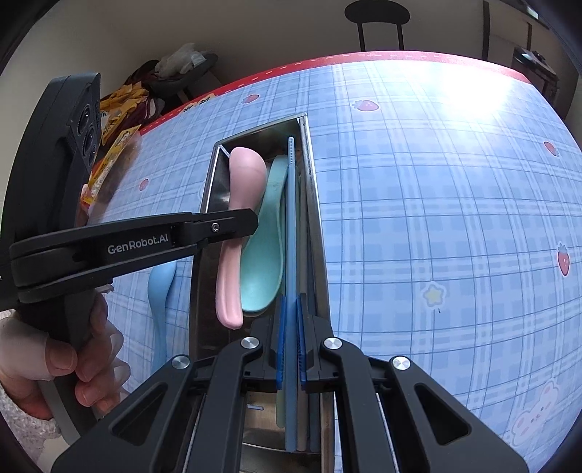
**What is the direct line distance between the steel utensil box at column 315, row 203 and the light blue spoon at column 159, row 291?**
17.6 cm

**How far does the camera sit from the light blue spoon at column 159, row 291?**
19.6 cm

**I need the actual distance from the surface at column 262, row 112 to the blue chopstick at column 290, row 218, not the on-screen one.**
20.2 cm

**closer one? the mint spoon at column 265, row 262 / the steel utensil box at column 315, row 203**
the steel utensil box

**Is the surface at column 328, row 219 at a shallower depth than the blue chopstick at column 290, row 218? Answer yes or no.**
no

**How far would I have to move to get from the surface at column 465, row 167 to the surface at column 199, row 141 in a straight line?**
34.0 cm

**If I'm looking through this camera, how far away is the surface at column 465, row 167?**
14.8 cm

